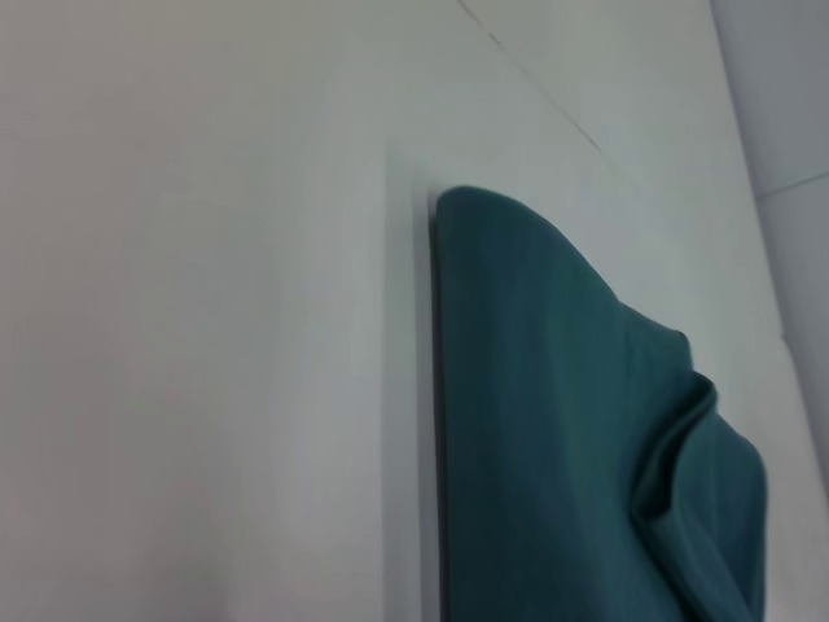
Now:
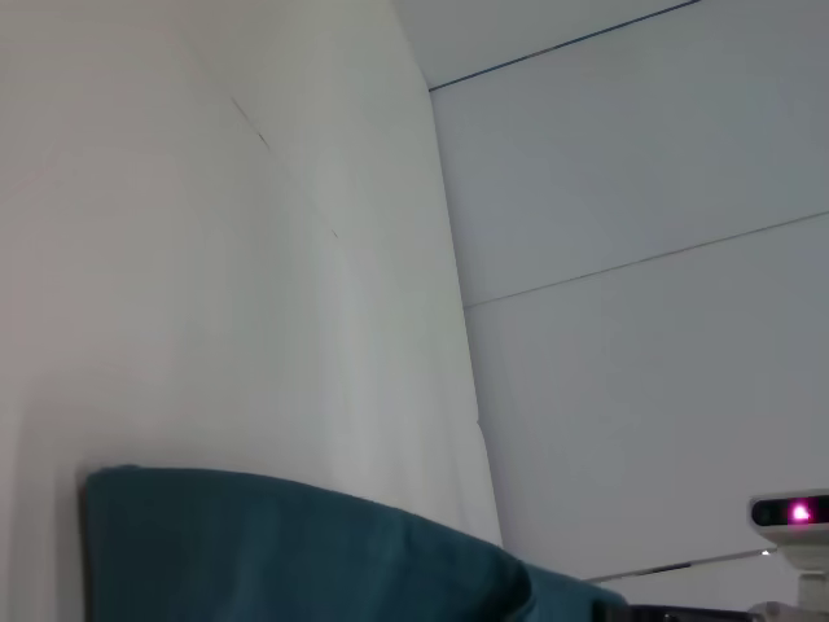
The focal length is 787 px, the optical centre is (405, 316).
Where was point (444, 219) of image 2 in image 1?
[725, 93]
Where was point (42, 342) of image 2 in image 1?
[222, 365]
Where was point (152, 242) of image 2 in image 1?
[357, 204]
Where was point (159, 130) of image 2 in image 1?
[358, 55]
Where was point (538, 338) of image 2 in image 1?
out of view
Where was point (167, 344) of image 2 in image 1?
[386, 329]
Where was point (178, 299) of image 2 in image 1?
[395, 270]
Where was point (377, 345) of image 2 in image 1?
[651, 270]
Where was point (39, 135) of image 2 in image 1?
[199, 94]
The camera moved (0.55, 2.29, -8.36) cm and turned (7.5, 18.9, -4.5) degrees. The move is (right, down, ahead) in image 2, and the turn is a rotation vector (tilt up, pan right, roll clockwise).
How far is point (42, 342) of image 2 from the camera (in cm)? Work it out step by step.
In image 1: (222, 365)
Lens distortion: small
With the camera's turn undone = (222, 365) rotated by (-7.5, -18.9, 4.5) degrees = (-102, 458)
Parallax in x = -102 − 42 = -144 px
Pixels from centre = -102 − 405 = -507 px
Depth = (focal length × move right − pixels from centre × move ahead) / parallax = (787 × 0.55 − (-507) × (-8.36)) / (-144) = (432.85 − 4238.52) / (-144) = -3805.67 / (-144) = 26.4 cm
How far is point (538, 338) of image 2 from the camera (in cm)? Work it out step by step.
In image 1: out of view, so can't triangulate
Depth ≈ 103.1 cm
